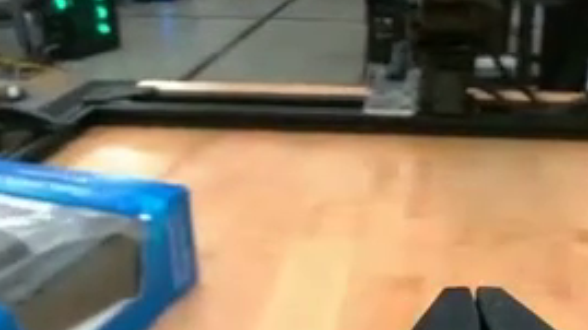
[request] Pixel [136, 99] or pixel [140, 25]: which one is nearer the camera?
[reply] Pixel [136, 99]
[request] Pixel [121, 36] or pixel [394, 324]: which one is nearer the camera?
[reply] Pixel [394, 324]
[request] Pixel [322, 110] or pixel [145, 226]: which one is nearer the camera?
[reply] Pixel [145, 226]
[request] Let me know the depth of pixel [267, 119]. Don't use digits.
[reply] Seven hundred forty-eight millimetres
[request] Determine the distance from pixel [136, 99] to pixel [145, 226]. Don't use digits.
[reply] Four hundred seventeen millimetres
